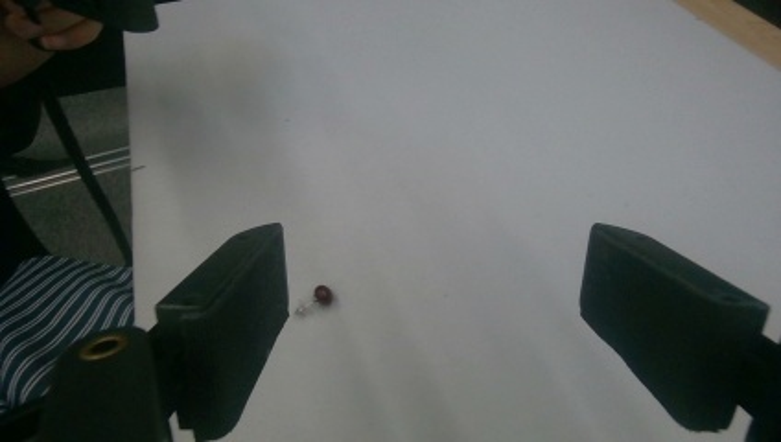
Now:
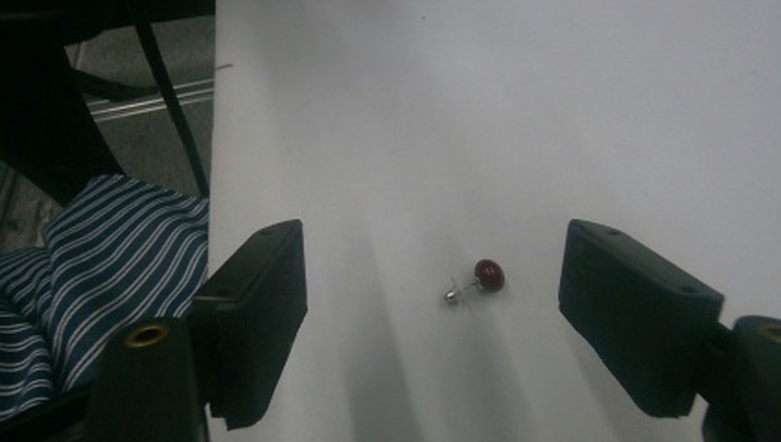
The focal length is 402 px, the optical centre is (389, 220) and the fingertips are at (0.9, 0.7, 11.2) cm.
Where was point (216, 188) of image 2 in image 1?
[139, 258]
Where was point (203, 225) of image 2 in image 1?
[129, 289]
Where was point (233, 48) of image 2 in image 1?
[144, 153]
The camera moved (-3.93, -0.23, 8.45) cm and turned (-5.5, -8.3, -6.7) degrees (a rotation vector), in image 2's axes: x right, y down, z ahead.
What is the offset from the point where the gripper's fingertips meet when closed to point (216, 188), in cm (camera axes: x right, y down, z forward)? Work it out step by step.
Match in image 1: (139, 258)
Lens distortion: small
Corrected for the turn = (139, 258) rotated by (5.5, 8.3, 6.7) degrees = (213, 194)
Shift in y = 194 − 188 = 6 px, too small to triangulate
Estimated depth ≈ 16.1 cm
Right of the camera = (x − centre x) × depth / focal length = (216 − 389) × 16.1 / 402 = -6.9 cm
Down from the camera = (y − centre y) × depth / focal length = (188 − 220) × 16.1 / 402 = -1.3 cm
Offset = (right, down, depth) − fingertips = (-6.9, -1.3, 16.1) − (0.9, 0.7, 11.2) = (-7.8, -2.0, 4.9) cm
If I closed now, would that point be between the fingertips? no
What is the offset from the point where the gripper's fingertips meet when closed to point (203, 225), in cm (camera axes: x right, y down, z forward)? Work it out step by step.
Match in image 1: (129, 289)
Lens distortion: small
Corrected for the turn = (129, 289) rotated by (5.5, 8.3, 6.7) degrees = (203, 221)
Shift in y = 221 − 225 = -4 px, too small to triangulate
Estimated depth ≈ 24.2 cm
Right of the camera = (x − centre x) × depth / focal length = (203 − 389) × 24.2 / 402 = -11.2 cm
Down from the camera = (y − centre y) × depth / focal length = (225 − 220) × 24.2 / 402 = 0.3 cm
Offset = (right, down, depth) − fingertips = (-11.2, 0.3, 24.2) − (0.9, 0.7, 11.2) = (-12.1, -0.4, 13.0) cm
If I closed now, would that point be between the fingertips? no
